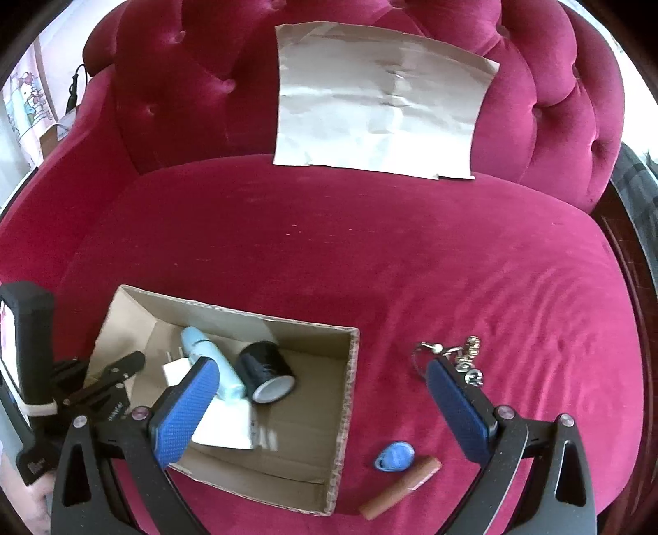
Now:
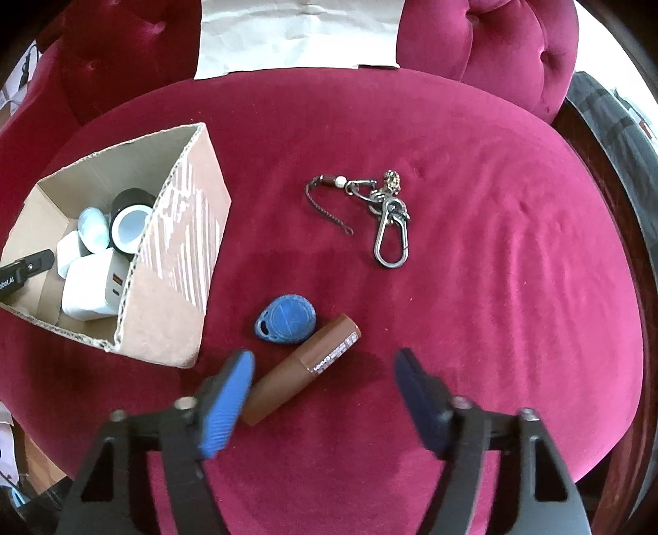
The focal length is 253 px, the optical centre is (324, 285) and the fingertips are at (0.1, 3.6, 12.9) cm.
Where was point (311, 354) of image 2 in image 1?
[409, 480]
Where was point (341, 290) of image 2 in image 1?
[430, 435]
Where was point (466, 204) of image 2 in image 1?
[520, 355]
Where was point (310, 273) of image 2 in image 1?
[411, 422]
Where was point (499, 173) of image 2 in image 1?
[548, 313]
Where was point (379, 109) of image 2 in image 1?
[463, 248]
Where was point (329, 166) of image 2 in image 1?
[427, 327]
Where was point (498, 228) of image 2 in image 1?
[538, 370]
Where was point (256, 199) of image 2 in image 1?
[370, 356]
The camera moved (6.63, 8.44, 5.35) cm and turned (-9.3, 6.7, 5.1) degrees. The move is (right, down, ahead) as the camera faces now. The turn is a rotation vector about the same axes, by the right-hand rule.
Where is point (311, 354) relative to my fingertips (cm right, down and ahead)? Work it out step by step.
In image 1: (409, 480)
Lens distortion: too large to triangulate
Depth ~ 11.8 cm
Right of the camera = (x - centre x) * depth / focal length = (311 - 324) * 11.8 / 253 = -0.6 cm
Down from the camera = (y - centre y) * depth / focal length = (354 - 285) * 11.8 / 253 = 3.2 cm
From the fingertips = (right, down, depth) - fingertips = (-0.6, 3.2, 11.8) - (0.1, 3.6, 12.9) = (-0.7, -0.4, -1.1) cm
Between the fingers? yes
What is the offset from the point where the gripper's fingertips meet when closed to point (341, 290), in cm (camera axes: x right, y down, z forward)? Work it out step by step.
In image 1: (430, 435)
Lens distortion: too large to triangulate
Depth ~ 14.4 cm
Right of the camera = (x - centre x) * depth / focal length = (341 - 324) * 14.4 / 253 = 1.0 cm
Down from the camera = (y - centre y) * depth / focal length = (290 - 285) * 14.4 / 253 = 0.3 cm
From the fingertips = (right, down, depth) - fingertips = (1.0, 0.3, 14.4) - (0.1, 3.6, 12.9) = (0.9, -3.3, 1.5) cm
Between the fingers? no
